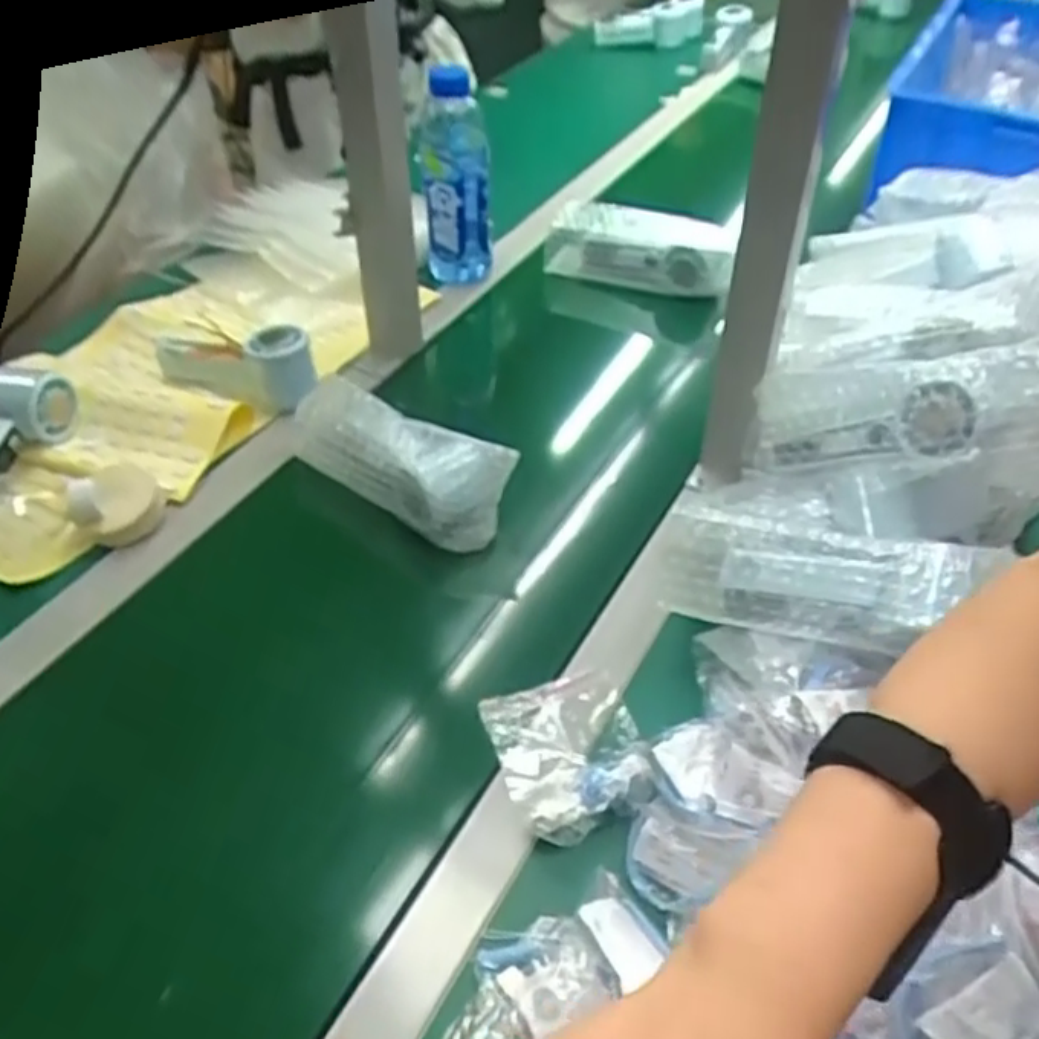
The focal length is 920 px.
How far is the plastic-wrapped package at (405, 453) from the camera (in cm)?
70.4
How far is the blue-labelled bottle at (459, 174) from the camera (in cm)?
90.2
